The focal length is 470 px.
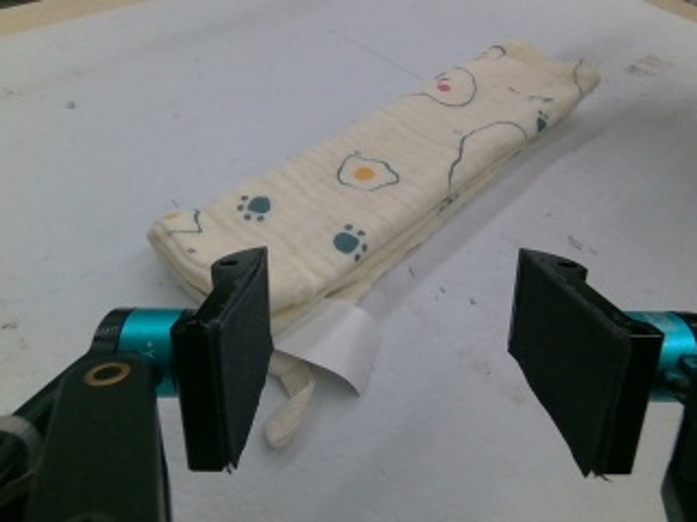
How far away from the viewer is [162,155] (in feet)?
0.812

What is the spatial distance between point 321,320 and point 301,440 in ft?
0.145

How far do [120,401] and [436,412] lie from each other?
0.138 metres

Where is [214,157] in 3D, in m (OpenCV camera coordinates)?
(-0.071, -0.055, 0.251)

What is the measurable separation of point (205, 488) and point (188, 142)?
0.583ft

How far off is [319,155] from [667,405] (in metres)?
0.185

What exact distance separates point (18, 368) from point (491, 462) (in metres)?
0.173

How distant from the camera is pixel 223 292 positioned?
0.272ft

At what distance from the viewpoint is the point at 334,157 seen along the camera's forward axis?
229 mm

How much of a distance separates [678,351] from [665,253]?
20.8 cm

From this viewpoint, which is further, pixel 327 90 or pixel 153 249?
pixel 327 90

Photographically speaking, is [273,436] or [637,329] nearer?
[637,329]

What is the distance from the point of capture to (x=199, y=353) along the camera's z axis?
2.79 inches

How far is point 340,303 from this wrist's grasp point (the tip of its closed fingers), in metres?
0.079

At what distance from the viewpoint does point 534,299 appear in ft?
0.332

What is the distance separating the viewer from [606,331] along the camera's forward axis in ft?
0.247

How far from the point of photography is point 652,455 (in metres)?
0.178

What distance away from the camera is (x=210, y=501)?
14.9 centimetres

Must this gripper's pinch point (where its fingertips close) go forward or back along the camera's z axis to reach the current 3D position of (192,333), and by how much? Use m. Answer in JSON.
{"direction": "back", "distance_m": 0.043}

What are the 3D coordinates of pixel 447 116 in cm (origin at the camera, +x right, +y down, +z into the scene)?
(5.5, -8.1, 26.4)

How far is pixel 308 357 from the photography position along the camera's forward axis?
0.565ft

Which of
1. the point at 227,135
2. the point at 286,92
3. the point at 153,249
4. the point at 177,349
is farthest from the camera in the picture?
the point at 286,92

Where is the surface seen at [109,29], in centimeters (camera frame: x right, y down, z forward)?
(-16.3, -15.8, 32.0)

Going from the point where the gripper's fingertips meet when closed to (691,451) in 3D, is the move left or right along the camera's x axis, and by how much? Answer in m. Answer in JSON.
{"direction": "right", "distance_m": 0.040}

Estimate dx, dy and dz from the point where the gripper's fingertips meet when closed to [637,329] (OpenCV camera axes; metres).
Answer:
(0.035, 0.003, -0.041)

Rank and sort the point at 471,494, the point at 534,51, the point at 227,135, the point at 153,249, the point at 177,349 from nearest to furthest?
the point at 177,349 < the point at 471,494 < the point at 153,249 < the point at 227,135 < the point at 534,51

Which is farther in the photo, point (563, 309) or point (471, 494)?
point (471, 494)
